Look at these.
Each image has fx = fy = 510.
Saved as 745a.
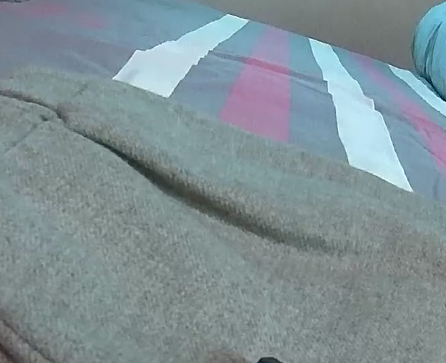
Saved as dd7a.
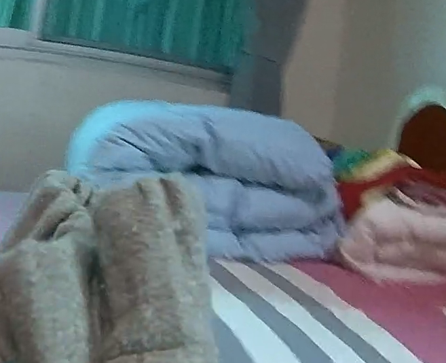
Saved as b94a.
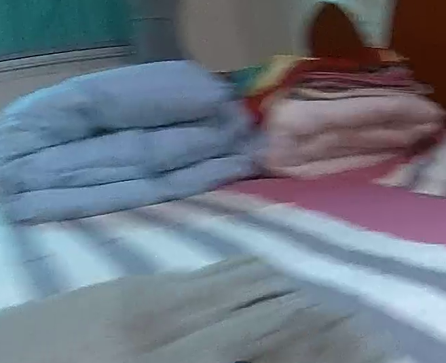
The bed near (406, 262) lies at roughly 46.9 centimeters from the camera.
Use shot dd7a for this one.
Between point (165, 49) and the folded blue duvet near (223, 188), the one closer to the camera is the folded blue duvet near (223, 188).
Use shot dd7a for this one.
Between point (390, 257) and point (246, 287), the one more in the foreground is point (246, 287).
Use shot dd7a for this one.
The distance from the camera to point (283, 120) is 98.3 centimeters.
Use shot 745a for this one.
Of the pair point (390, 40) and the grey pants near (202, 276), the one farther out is point (390, 40).
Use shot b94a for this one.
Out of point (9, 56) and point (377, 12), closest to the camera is point (377, 12).
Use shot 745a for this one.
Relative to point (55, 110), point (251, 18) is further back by 135.5 centimeters.
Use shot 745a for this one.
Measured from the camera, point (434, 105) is 77.7 centimeters away.
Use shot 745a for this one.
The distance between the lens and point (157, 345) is 12.7 centimeters.
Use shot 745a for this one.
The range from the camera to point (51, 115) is 19.5 centimeters.
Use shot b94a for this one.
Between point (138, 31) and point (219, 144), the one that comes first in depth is point (219, 144).
